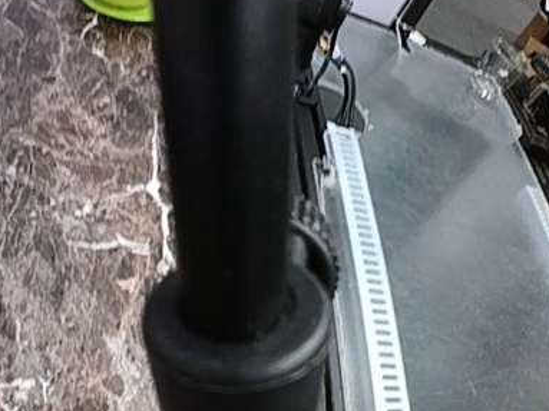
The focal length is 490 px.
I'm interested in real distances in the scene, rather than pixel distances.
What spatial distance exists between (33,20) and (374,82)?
48.2 cm

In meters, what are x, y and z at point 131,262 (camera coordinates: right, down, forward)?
(-0.117, 0.046, 0.389)

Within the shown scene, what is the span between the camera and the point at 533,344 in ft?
1.703

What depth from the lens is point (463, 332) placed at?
19.05 inches

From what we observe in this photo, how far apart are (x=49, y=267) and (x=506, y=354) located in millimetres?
472

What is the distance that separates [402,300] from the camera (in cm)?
47.8

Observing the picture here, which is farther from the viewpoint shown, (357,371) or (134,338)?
(357,371)

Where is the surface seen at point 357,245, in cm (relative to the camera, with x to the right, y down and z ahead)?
(8.5, 4.0, 49.7)

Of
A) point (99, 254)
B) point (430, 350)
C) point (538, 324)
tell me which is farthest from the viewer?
point (538, 324)

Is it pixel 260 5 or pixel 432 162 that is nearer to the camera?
pixel 260 5

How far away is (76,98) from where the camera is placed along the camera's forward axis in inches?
18.70

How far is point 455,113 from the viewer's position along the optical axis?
0.764m

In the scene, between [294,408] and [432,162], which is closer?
[294,408]

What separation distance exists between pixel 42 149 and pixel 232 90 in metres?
0.443

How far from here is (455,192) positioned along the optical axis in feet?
2.058

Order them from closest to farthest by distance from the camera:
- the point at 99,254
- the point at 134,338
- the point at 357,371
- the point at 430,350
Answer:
1. the point at 134,338
2. the point at 99,254
3. the point at 357,371
4. the point at 430,350

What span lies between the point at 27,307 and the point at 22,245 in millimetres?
55

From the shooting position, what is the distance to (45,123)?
1.444ft

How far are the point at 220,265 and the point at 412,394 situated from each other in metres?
0.429

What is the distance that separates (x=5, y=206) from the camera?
1.218 ft

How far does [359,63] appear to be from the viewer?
2.400 feet

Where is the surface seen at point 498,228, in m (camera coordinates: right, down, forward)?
(0.303, 0.027, 0.621)

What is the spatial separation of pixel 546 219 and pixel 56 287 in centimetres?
68.9
